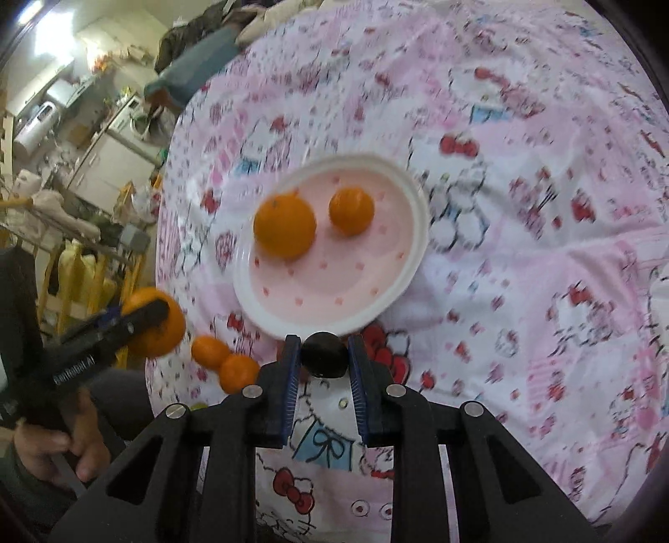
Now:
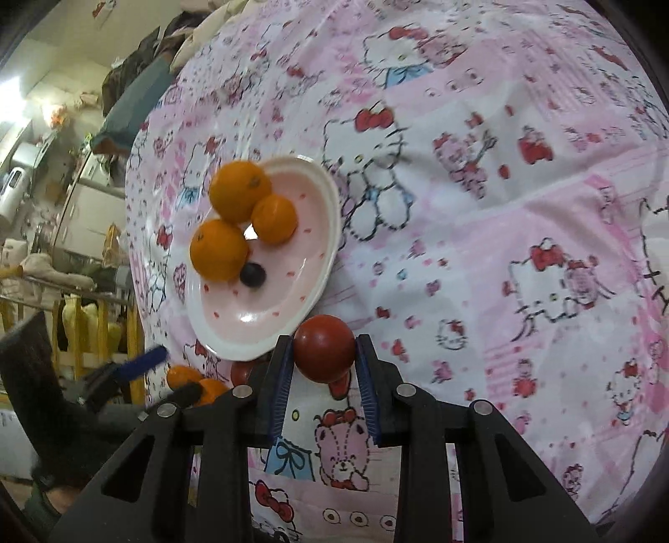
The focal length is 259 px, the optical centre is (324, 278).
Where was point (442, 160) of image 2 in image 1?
[514, 200]
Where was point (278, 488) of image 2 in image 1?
[305, 478]
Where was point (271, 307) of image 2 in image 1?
[333, 295]
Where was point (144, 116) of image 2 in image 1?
[205, 78]
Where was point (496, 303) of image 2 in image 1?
[541, 324]
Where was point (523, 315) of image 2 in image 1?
[559, 337]
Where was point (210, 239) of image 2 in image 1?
[284, 212]
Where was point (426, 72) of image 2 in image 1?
[507, 119]
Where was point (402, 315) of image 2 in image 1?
[468, 321]
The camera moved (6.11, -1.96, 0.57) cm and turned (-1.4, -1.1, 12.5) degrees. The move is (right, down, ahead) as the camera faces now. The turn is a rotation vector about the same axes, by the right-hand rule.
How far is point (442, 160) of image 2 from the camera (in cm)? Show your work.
Same point in image 1: (514, 200)
Lens distortion: too large to triangulate
Estimated depth: about 15.6 cm
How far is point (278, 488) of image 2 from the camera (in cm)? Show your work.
Same point in image 1: (305, 478)
Lens distortion: too large to triangulate
Estimated depth: about 16.1 cm
